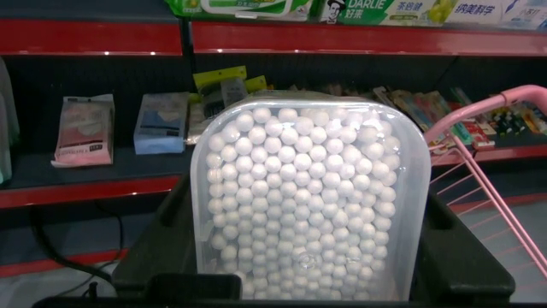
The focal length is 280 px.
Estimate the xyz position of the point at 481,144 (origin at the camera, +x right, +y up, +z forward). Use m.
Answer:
(0.678, 0.043, 0.905)

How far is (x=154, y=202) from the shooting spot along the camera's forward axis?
3.481 feet

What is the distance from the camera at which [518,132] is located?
0.965 metres

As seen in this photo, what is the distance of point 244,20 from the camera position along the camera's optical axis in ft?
1.267

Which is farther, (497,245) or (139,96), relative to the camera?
(497,245)

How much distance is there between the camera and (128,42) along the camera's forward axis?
1.238ft

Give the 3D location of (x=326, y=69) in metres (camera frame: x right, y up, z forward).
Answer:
(0.170, 0.270, 0.873)

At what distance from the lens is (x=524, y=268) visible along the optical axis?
4.129 ft

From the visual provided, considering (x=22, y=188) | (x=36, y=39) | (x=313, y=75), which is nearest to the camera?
(x=36, y=39)

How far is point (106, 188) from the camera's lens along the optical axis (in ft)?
2.302

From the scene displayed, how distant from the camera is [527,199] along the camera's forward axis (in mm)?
1360

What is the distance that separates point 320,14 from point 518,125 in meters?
0.974

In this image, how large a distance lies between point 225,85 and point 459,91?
85.1 cm

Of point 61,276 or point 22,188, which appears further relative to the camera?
point 61,276

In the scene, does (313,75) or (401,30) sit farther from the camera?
(313,75)

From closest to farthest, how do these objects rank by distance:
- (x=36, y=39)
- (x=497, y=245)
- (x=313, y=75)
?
(x=36, y=39) < (x=313, y=75) < (x=497, y=245)

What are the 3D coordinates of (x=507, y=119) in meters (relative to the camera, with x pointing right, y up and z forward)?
(0.824, 0.134, 0.980)

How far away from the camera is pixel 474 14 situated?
18.63 inches

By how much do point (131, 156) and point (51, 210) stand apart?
53.4 centimetres

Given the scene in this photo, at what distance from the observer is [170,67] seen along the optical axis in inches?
30.92

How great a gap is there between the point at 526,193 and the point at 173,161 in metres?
1.563

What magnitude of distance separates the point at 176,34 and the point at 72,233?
36.34 inches

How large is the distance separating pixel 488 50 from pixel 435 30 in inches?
5.18
